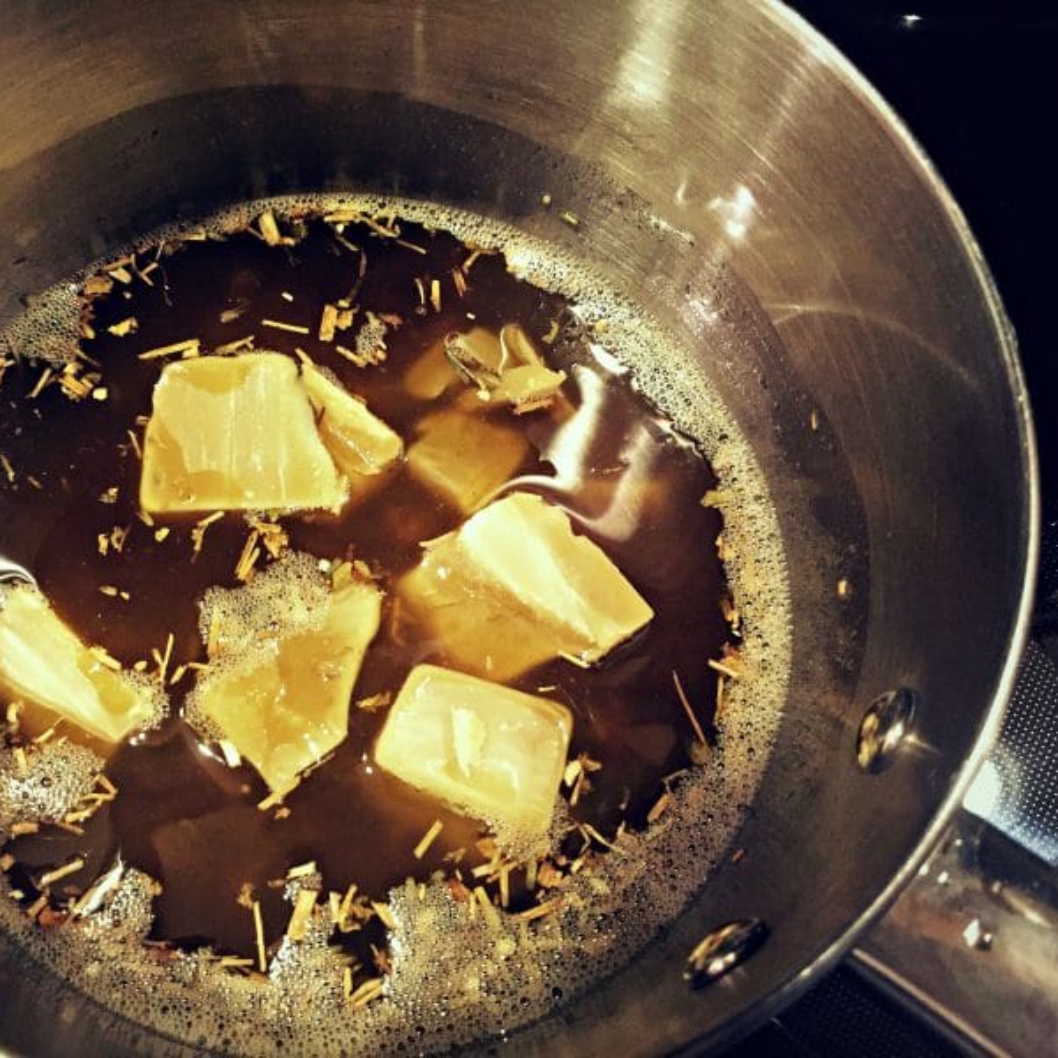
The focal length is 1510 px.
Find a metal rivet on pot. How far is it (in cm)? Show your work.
Pixel: (723, 951)
Edges: (685, 979), (764, 923)
Size in pixels = √((764 − 685)² + (979 − 923)²) = 97 px
Real size ≈ 1.2 cm
Depth = focal length × real size ÷ size in pixels = 1510 × 1.2 ÷ 97 = 18.7 cm
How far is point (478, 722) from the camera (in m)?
0.202
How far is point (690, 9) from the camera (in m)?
0.197
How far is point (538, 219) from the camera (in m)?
0.239
